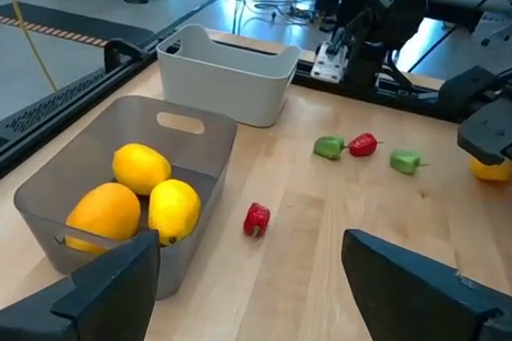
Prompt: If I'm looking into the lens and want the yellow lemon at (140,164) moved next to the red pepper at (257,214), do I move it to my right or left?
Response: left

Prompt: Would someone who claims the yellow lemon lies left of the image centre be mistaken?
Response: no

